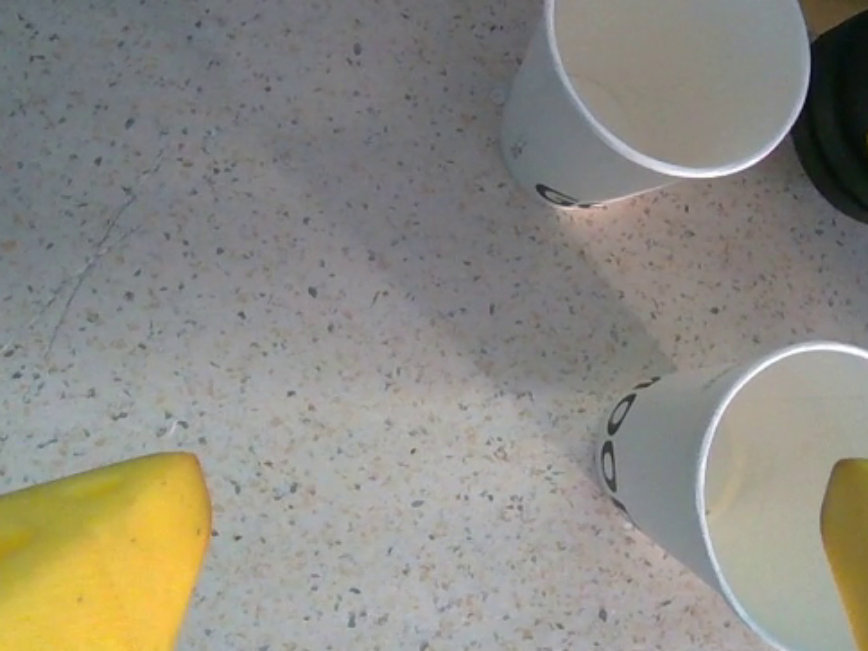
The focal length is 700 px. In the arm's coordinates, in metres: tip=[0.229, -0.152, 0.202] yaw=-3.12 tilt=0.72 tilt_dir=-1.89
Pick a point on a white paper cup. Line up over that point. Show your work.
White paper cup: at (725, 463)
Going straight down, the gripper lands at: (379, 418)
Error right in the image ≈ 0.150 m
Error up in the image ≈ -0.020 m
Image right, in the arm's axes = (cos(yaw), sin(yaw)) = (cos(-3.12), sin(-3.12)) = (-1.000, -0.022)
Image up, in the arm's axes = (-sin(yaw), cos(yaw)) = (0.022, -1.000)
Move = error right × image right + error up × image up = 0.150 × (-1.000, -0.022) + (-0.020) × (0.022, -1.000) = (-0.150, 0.017) m
Target = tip + move = (0.229, -0.152) + (-0.150, 0.017) = (0.079, -0.135) m
Length of the move = √((-0.150)² + 0.017²) = 0.151 m
Lined up to begin with (within 0.02 m)? 0.151 ≥ 0.02, so no
